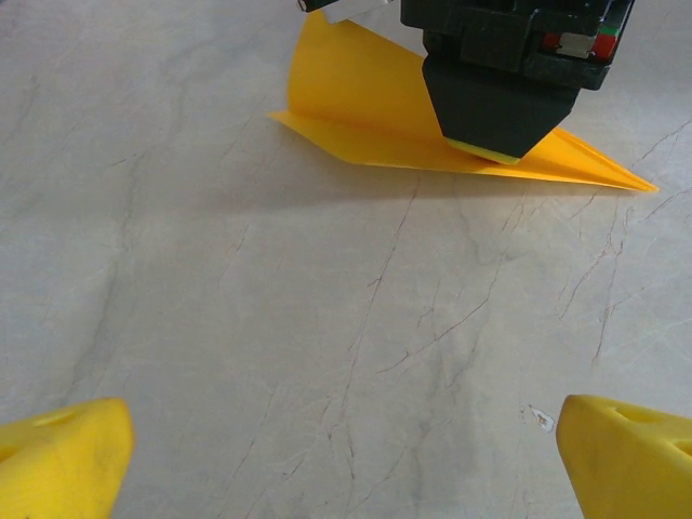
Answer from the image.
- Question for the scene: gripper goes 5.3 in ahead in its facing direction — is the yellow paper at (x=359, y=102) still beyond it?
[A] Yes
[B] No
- A
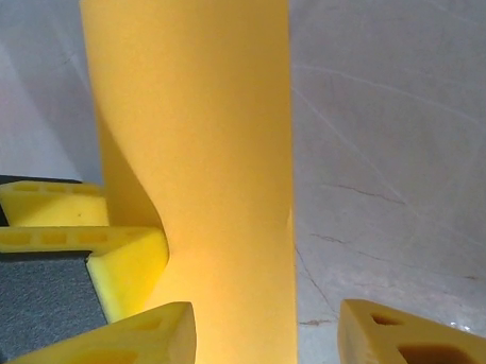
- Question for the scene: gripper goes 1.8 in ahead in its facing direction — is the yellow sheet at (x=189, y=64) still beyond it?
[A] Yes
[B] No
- A
